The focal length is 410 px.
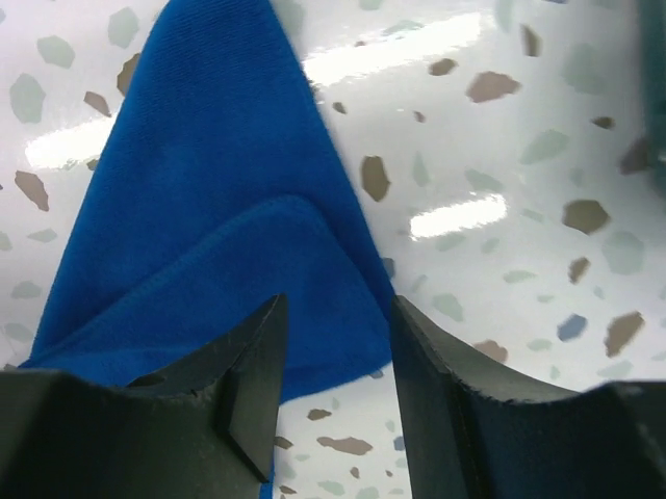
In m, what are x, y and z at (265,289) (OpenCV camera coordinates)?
(-0.036, 0.016, 0.197)

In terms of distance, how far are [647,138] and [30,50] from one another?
0.267 m

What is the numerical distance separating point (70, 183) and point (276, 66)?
113mm

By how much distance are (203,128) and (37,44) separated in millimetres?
79

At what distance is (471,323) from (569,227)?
6.5 centimetres

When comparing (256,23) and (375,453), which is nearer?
(256,23)

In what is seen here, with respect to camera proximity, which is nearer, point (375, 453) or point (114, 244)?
point (114, 244)

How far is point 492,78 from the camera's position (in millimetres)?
169

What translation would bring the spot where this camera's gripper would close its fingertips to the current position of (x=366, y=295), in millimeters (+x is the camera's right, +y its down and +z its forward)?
(14, 1, 46)

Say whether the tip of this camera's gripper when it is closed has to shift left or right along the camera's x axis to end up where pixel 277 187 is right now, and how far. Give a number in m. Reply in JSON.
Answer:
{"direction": "left", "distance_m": 0.027}

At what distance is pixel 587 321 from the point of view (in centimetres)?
20.3

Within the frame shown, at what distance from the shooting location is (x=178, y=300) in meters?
0.197

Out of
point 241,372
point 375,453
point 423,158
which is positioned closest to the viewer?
point 241,372

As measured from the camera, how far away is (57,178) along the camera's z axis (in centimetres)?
19.1

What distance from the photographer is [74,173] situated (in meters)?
0.190

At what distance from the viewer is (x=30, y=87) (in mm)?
178

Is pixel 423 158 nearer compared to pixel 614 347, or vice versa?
pixel 423 158

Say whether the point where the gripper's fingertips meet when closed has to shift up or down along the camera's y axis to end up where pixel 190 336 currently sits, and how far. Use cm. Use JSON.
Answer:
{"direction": "down", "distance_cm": 2.2}

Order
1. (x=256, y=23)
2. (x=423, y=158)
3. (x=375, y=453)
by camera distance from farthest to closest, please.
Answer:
(x=375, y=453) > (x=423, y=158) > (x=256, y=23)

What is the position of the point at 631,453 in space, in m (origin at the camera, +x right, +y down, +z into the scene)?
(0.022, 0.015, 0.031)

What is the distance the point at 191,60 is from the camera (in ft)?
0.539

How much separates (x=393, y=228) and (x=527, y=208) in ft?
0.200

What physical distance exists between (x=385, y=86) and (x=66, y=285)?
0.575 feet

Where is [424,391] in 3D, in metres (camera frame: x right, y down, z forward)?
(0.017, 0.029, 0.086)

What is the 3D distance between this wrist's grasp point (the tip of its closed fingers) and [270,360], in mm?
44

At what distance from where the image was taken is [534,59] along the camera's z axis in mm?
166

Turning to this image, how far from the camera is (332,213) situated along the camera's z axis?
0.615 feet
